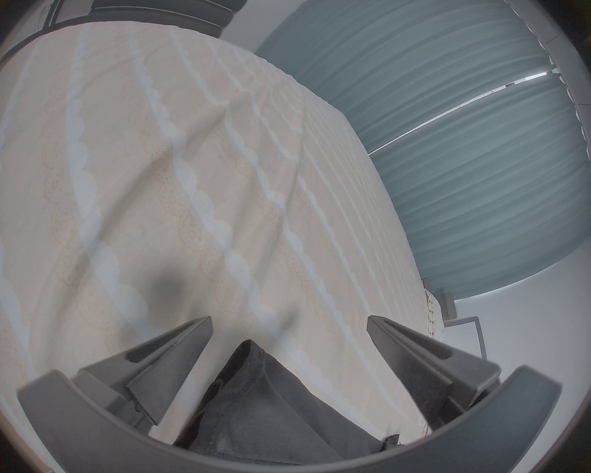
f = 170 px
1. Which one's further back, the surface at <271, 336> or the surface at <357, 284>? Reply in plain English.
My answer is the surface at <357, 284>.
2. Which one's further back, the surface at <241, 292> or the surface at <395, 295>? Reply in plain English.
My answer is the surface at <395, 295>.
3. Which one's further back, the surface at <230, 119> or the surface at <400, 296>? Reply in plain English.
My answer is the surface at <400, 296>.
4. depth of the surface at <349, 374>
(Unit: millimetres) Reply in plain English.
It's roughly 180 mm from the lens.
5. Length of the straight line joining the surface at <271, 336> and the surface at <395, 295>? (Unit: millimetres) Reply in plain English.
Close to 435 mm.
